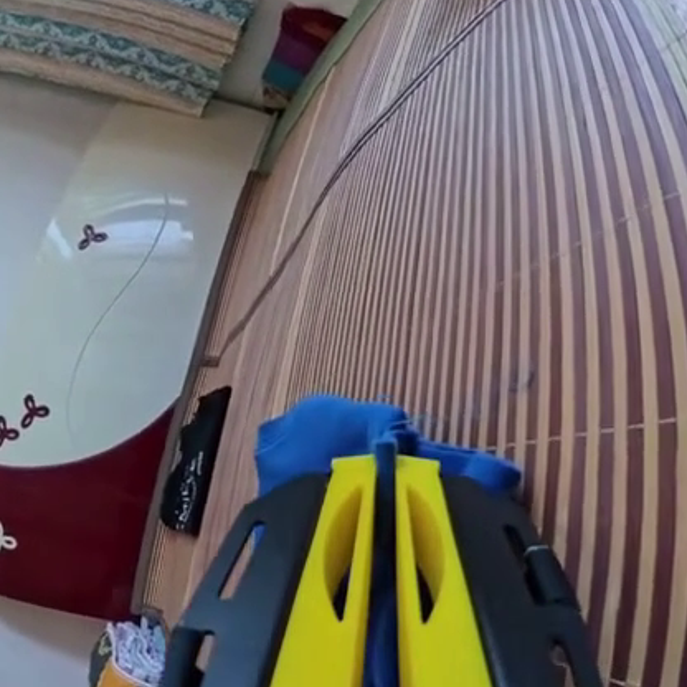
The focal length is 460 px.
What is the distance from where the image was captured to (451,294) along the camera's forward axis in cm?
28.9

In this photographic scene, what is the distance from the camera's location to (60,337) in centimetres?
136.6

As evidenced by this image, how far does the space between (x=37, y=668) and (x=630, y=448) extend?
1.62 m

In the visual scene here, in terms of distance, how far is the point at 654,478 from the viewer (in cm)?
12.6

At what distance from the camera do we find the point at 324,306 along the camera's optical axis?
1.655ft

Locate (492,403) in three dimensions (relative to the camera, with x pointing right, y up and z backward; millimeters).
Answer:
(73, -28, -218)

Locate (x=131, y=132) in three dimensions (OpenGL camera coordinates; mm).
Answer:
(-843, 884, -1722)

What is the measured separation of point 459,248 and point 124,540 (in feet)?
4.35

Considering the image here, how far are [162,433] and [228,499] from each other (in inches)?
30.43

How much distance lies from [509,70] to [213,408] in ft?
3.02

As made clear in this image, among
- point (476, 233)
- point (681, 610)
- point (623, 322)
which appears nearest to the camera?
point (681, 610)

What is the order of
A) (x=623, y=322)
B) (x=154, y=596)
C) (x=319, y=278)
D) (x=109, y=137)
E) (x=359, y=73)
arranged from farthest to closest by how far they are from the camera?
(x=109, y=137) → (x=154, y=596) → (x=359, y=73) → (x=319, y=278) → (x=623, y=322)

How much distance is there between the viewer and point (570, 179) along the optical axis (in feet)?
0.71

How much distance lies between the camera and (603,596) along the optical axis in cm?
12.5

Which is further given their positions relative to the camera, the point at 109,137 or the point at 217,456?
the point at 109,137

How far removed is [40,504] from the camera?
116.5 centimetres

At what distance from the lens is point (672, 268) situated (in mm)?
146

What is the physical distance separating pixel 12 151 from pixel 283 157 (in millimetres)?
1152

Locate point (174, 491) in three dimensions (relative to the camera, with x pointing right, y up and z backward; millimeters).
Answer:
(-479, -391, -1199)

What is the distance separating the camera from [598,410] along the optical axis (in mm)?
159

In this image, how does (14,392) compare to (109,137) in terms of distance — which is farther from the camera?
(109,137)

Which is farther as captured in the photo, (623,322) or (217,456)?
(217,456)

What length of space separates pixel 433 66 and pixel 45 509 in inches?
56.16
